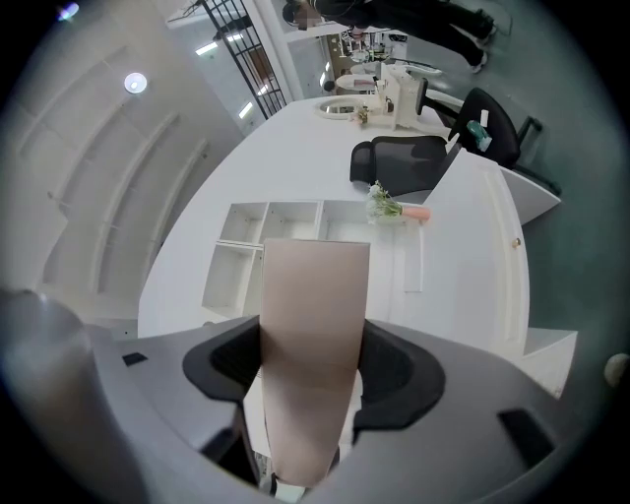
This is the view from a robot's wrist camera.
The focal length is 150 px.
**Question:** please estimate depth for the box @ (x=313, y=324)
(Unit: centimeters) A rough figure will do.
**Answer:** Depth: 8 cm.

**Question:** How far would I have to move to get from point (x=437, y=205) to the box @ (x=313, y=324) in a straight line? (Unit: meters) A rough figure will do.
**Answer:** approx 0.72 m

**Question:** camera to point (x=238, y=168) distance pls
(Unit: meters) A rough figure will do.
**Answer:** 1.42 m from the camera.

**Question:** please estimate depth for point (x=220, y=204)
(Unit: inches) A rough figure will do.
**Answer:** Close to 51 in.

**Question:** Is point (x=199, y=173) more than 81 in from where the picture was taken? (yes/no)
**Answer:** Yes

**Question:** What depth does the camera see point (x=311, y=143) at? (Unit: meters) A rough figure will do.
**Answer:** Roughly 1.29 m from the viewpoint.

